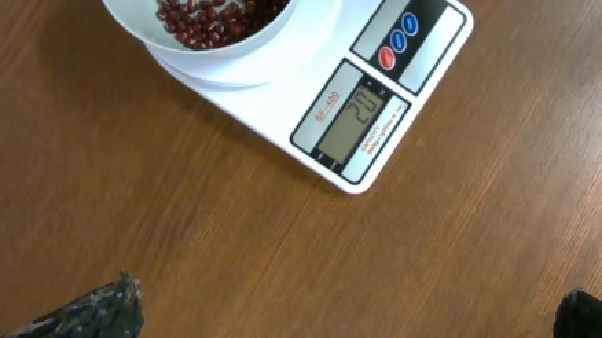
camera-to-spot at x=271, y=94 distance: 11.7 inches.
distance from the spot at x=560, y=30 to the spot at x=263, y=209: 9.8 inches.
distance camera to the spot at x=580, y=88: 11.7 inches.
